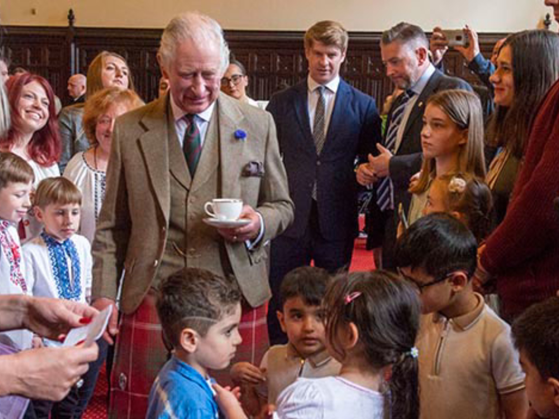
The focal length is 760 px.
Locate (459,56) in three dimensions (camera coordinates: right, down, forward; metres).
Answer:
(2.41, -2.05, 10.11)

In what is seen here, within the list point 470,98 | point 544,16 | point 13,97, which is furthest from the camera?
point 544,16

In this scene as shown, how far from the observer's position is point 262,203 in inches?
101

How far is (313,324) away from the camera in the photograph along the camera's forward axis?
2.46 m

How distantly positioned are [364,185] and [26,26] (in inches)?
311

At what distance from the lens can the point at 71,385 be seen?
132 cm

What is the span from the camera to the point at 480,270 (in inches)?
90.2

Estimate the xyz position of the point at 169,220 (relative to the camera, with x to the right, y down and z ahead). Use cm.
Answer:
(-34, 3, 239)

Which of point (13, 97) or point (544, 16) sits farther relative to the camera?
point (544, 16)

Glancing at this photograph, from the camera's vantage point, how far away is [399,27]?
4.22m

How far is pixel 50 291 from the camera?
10.5ft

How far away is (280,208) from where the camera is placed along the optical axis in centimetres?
251

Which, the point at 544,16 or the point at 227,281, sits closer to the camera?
the point at 227,281

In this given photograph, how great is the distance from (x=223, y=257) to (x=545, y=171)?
39.9 inches

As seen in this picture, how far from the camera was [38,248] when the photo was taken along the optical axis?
10.7 ft

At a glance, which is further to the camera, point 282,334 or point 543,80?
point 282,334

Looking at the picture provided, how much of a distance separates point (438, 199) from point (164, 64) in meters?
1.17

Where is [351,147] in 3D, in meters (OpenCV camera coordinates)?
(0.39, -0.34, 4.14)

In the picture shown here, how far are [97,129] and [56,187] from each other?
1.88 feet

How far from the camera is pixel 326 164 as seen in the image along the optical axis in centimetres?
408

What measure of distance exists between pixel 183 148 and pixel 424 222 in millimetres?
794

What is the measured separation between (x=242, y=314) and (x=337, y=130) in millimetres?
1864

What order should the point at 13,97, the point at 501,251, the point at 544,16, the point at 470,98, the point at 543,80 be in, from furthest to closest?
the point at 544,16
the point at 13,97
the point at 470,98
the point at 543,80
the point at 501,251
